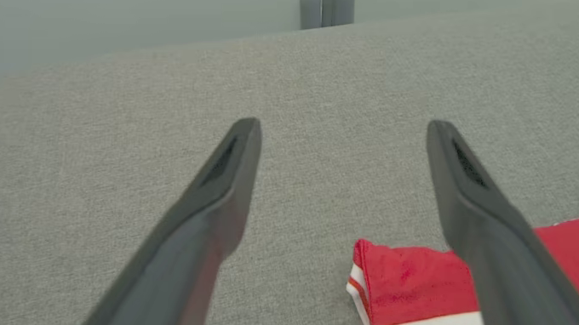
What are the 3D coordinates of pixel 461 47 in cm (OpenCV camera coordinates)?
(19.0, -12.6, 43.2)

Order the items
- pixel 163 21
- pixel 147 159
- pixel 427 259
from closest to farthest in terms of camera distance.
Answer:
1. pixel 427 259
2. pixel 147 159
3. pixel 163 21

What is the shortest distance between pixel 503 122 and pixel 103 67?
0.400 meters

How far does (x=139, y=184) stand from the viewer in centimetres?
33.5

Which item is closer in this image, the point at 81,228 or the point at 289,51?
the point at 81,228

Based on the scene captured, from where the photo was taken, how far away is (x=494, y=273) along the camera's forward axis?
6.9 cm

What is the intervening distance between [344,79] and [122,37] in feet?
1.681

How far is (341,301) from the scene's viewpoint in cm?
27.6

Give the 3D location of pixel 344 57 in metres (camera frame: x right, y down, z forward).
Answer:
(0.058, -0.111, 0.426)

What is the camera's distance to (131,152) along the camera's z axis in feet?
1.166

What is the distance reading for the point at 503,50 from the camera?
0.425 m

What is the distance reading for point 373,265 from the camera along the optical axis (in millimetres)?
251

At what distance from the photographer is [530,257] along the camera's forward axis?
6.7 centimetres

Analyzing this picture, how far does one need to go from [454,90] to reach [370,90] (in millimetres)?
81

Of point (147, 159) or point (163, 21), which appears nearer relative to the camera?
point (147, 159)

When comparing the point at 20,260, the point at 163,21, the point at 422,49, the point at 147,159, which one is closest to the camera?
the point at 20,260

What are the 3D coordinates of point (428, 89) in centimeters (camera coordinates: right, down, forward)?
(13.4, -7.0, 38.5)

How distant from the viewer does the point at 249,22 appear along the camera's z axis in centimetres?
77.8

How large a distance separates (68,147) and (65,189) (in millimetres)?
45

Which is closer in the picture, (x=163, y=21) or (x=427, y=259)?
(x=427, y=259)

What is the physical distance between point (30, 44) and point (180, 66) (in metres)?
0.449

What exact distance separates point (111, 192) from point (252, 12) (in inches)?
20.86

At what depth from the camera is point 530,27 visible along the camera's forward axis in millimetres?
461
